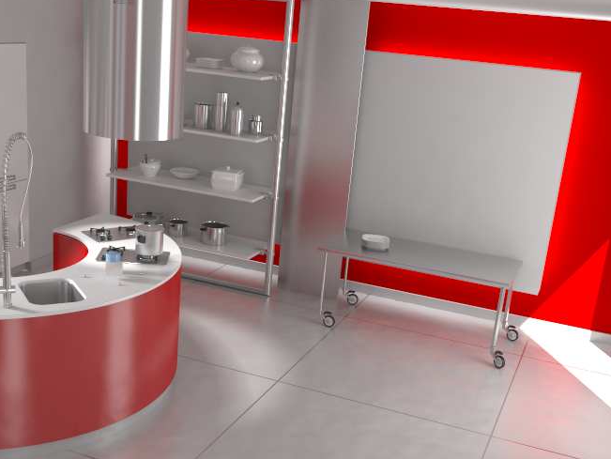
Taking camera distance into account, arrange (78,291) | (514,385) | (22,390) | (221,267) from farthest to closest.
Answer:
(221,267)
(514,385)
(78,291)
(22,390)

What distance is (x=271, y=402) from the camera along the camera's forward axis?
5509 millimetres

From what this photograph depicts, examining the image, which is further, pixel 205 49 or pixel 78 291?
pixel 205 49

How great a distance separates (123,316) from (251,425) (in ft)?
3.65

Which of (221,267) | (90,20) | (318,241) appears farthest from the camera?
(221,267)

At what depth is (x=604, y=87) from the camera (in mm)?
6729

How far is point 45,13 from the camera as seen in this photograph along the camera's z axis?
286 inches

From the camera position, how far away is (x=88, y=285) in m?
4.82

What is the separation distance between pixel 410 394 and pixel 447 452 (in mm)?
787

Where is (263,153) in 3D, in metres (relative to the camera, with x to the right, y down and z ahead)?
(-0.38, -0.69, 7.60)

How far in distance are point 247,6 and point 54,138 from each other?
6.99ft

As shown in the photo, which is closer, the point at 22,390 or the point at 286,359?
the point at 22,390

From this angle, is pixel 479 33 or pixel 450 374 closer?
pixel 450 374

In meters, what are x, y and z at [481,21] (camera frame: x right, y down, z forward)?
(1.44, -1.70, 6.96)

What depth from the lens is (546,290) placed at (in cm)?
722

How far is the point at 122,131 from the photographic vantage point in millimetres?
5155

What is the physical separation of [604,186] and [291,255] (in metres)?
2.74

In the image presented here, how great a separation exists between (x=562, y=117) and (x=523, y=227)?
92cm

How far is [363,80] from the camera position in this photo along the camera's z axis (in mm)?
7116

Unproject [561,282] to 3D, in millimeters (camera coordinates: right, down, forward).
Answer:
(2189, 452, 7163)

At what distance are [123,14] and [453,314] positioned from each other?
13.2 ft

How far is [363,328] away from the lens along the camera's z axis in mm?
6969

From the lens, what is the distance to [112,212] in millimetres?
7927
